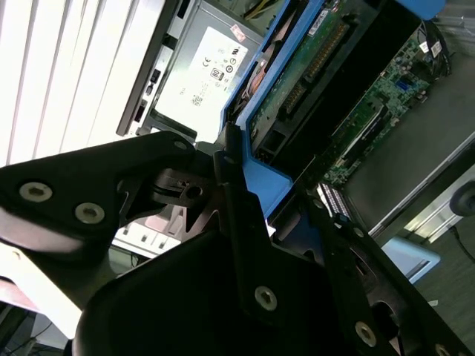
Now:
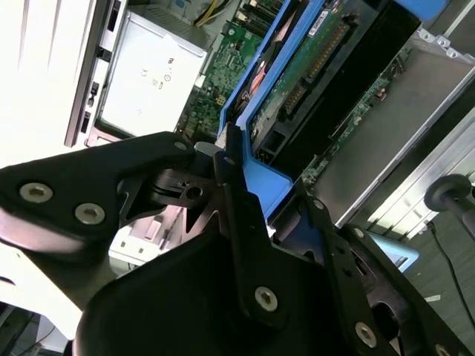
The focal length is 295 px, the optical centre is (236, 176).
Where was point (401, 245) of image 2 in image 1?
[422, 248]
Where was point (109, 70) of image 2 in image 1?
[172, 57]
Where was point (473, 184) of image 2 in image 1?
out of view
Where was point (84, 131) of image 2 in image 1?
[137, 120]
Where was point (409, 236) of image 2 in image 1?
[430, 240]
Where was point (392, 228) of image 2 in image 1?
[415, 231]
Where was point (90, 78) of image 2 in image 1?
[152, 66]
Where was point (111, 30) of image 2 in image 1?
[181, 16]
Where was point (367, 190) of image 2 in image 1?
[413, 190]
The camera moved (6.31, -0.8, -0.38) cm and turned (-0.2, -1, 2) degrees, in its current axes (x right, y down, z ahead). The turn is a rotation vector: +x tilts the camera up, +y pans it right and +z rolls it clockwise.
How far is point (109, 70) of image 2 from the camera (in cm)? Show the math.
Same point in image 1: (172, 57)
Lens distortion: small
Corrected for the turn = (172, 57) rotated by (0.2, 1, -2) degrees = (173, 58)
Disparity in x = 173 − 109 = 64 px
Pixels from centre = 173 − 236 = -63 px
Depth = (focal length × move right − pixels from centre × move ahead) ÷ disparity = (295 × 6.31 − (-63) × (-0.38)) ÷ 64 = (1861.45 − 23.94) ÷ 64 = 1837.51 ÷ 64 = 28.7 cm
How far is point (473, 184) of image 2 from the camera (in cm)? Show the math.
Same point in image 1: out of view, so can't triangulate
Estimated depth ≈ 54.1 cm
